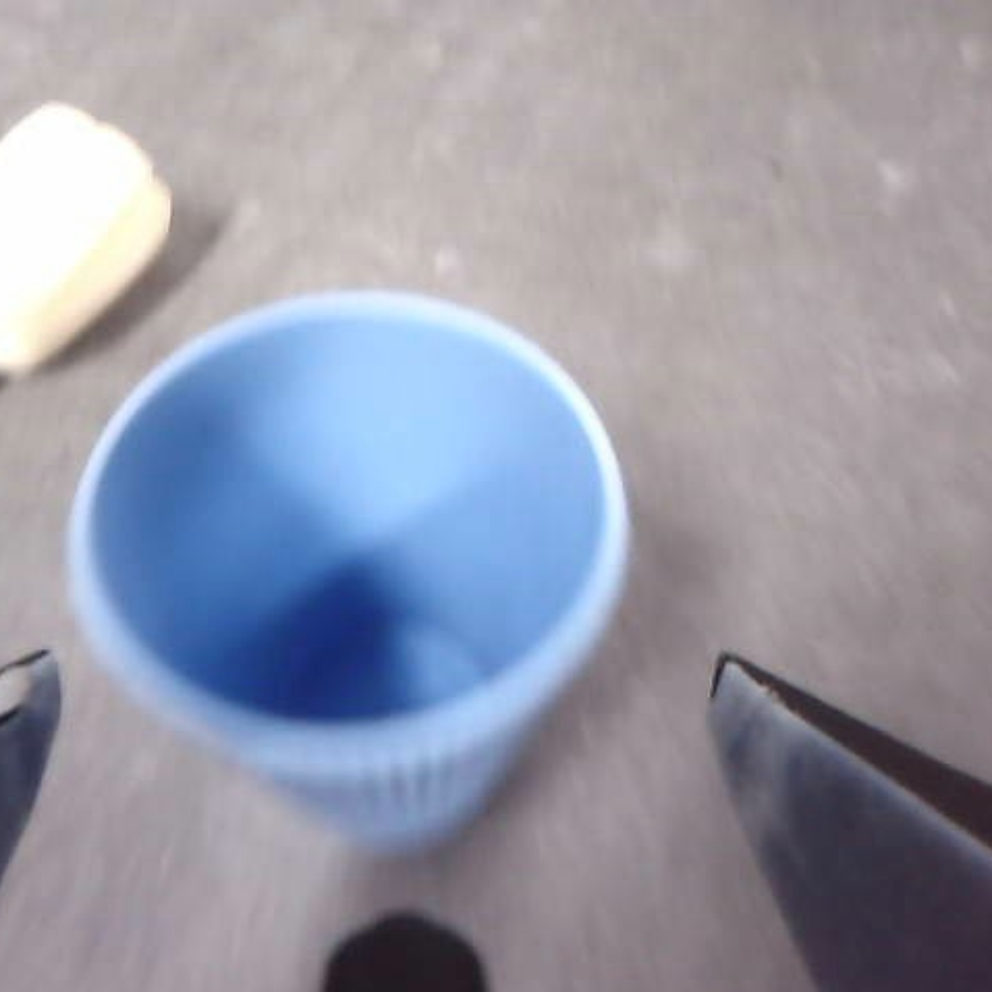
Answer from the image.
Input: How far does the arm still need to advance before the fingertips are even with the brush near <38, 233>? [mm]
Output: 161
Input: What forward distance along the approach axis separates the fingertips from the cup near <351, 563>? [mm]
Output: 66
Input: quick one: wrist camera frame, up or down for the fingers to point at the brush near <38, 233>
Output: up
Input: Give the lateral move that would center the gripper on the cup near <351, 563>. [mm]
Output: left: 8
